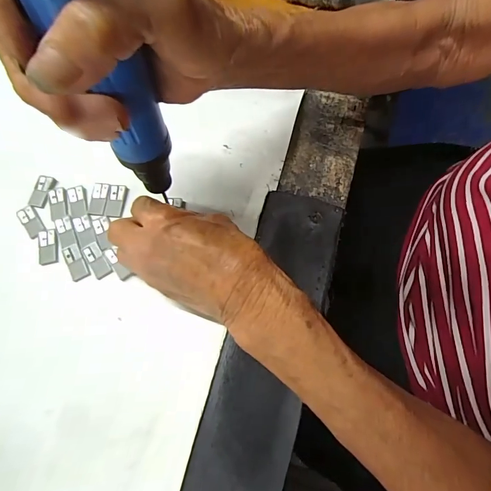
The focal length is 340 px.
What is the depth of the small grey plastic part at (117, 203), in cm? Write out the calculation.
Endpoints: (120, 185), (112, 217)
Real span: about 2.7 cm
Span in pixels = sqrt((120 - 112)^2 + (217 - 185)^2) = 33 px
Depth = focal length * real span / span in pixels = 340 * 2.7 / 33 = 27.8 cm
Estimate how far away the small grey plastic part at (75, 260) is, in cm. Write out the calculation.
Endpoints: (68, 245), (82, 279)
Real span: about 2.7 cm
Span in pixels = sqrt((82 - 68)^2 + (279 - 245)^2) = 37 px
Depth = focal length * real span / span in pixels = 340 * 2.7 / 37 = 24.8 cm
